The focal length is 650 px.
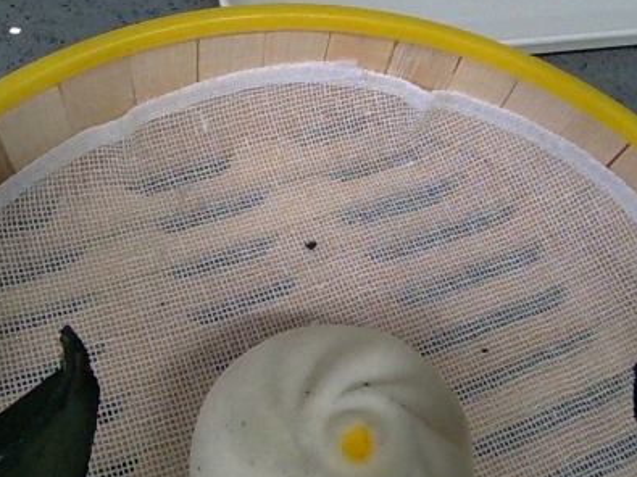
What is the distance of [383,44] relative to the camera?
169 millimetres

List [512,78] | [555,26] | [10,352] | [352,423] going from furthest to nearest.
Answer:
[555,26], [512,78], [10,352], [352,423]

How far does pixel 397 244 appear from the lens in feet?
0.574

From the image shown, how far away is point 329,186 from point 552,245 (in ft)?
0.209

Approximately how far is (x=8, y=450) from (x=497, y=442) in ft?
0.372

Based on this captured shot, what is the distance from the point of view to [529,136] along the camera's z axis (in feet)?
0.580

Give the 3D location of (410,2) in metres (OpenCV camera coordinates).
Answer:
(0.038, -0.097, 0.266)

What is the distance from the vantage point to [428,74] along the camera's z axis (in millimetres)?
175

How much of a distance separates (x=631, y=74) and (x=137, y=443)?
237 mm

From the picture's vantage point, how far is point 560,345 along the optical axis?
0.168 m

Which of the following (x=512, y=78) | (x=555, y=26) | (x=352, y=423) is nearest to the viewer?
(x=352, y=423)

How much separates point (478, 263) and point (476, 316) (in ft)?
0.052

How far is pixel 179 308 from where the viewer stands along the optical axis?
15.6cm

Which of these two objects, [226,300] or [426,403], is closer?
[426,403]

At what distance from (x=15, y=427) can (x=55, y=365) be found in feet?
0.230

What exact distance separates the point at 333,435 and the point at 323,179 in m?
0.084

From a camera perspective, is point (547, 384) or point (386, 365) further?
point (547, 384)

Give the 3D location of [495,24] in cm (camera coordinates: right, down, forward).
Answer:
(7.3, -8.8, 26.7)

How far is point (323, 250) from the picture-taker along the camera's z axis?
0.170 metres

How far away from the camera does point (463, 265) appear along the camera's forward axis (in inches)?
6.90

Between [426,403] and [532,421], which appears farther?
[532,421]

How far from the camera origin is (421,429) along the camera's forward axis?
4.65 inches

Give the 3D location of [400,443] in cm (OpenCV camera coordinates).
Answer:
(1.5, 3.7, 11.4)
